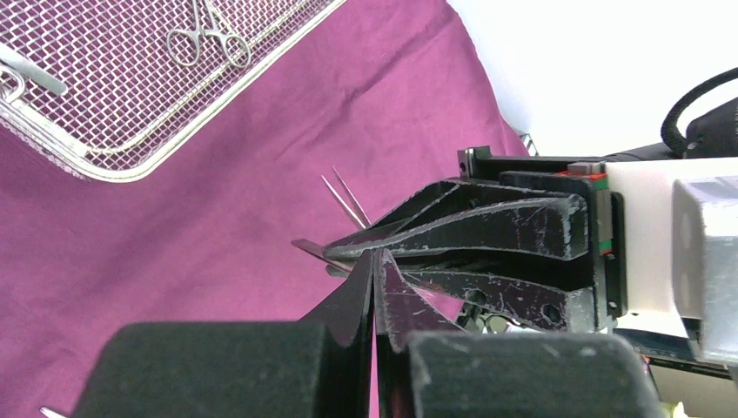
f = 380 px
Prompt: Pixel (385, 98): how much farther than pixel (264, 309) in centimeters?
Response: 11.7 cm

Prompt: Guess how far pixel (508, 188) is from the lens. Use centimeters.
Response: 16.5 cm

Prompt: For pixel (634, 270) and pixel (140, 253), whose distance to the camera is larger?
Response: Pixel (140, 253)

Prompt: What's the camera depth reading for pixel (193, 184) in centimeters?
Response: 29.3 cm

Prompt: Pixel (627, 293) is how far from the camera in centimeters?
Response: 14.4 cm

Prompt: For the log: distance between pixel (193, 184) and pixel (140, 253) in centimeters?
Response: 6.3 cm

